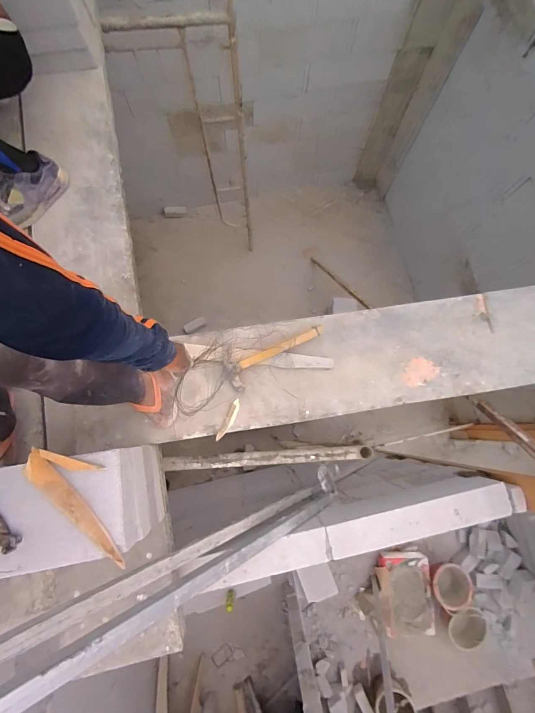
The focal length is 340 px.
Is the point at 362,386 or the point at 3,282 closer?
the point at 3,282

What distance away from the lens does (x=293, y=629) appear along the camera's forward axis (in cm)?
225.4

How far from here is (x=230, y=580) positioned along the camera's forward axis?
3.417 ft

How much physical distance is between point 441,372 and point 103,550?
98.1cm

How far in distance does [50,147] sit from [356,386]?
136.1 cm

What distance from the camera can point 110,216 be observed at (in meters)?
1.18

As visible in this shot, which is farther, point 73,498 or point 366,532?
point 366,532

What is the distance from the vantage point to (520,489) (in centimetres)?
113.2

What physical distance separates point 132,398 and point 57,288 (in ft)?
2.00

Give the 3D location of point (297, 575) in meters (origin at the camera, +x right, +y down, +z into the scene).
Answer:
(0.218, 1.591, 2.446)

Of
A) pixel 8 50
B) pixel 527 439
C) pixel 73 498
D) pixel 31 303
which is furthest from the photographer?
pixel 527 439

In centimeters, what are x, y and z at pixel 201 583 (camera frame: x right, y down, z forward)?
(-15.1, 51.9, 77.2)

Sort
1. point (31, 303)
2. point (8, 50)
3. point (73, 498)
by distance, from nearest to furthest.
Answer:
point (31, 303) < point (73, 498) < point (8, 50)

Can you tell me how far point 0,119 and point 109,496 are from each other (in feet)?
4.65

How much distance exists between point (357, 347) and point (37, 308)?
34.68 inches

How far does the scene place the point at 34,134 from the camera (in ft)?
3.96

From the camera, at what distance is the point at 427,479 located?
4.576ft

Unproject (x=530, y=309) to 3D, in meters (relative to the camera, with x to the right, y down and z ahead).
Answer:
(0.845, -0.151, 1.074)

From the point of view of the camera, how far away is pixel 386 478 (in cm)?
156.2

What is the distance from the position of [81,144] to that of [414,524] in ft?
5.82

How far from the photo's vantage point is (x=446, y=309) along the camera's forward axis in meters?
1.07

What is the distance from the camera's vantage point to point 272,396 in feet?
3.21
